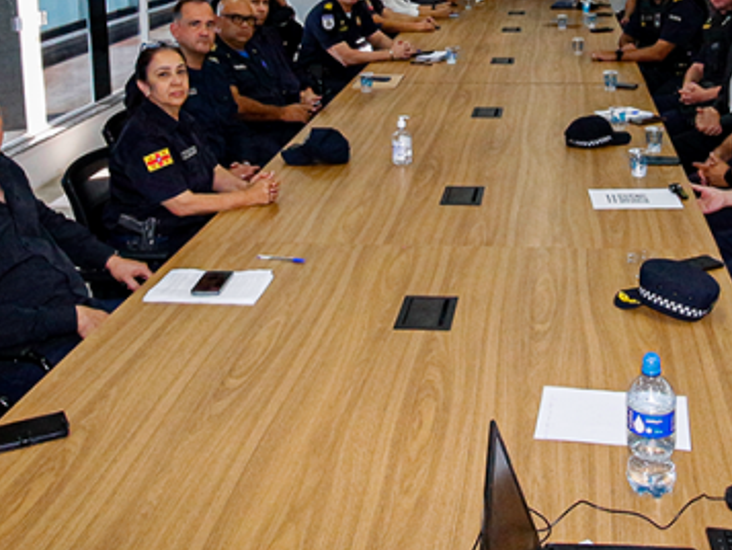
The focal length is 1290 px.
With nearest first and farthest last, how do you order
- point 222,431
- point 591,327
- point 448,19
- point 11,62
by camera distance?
1. point 222,431
2. point 591,327
3. point 11,62
4. point 448,19

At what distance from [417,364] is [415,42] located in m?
6.58

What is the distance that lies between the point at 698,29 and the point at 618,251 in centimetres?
466

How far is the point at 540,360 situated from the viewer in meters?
2.85

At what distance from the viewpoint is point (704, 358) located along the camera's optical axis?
2.85 meters

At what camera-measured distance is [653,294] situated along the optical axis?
10.3ft

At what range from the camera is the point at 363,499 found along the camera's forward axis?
7.27ft

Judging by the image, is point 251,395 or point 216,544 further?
point 251,395

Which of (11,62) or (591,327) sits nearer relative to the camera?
(591,327)

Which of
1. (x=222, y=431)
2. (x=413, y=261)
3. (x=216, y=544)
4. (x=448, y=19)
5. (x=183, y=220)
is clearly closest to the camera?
(x=216, y=544)

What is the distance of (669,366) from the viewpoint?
2.82 meters

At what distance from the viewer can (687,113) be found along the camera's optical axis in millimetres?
7201

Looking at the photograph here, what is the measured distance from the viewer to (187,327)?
126 inches

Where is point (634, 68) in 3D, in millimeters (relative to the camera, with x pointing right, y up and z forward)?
(1567, 1198, 7436)

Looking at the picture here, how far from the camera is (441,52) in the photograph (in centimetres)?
826

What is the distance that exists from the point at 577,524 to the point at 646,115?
13.1 ft

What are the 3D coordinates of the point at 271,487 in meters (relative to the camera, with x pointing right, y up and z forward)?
(-0.16, -0.37, 2.28)

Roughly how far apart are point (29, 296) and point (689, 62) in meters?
5.47

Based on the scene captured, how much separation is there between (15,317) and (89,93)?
7029 millimetres

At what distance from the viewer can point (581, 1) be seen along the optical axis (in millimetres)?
11945

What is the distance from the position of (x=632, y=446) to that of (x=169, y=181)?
2.67m

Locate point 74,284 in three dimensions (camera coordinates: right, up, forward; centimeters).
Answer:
(-86, -3, 393)

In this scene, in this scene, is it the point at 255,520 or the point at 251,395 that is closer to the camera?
the point at 255,520
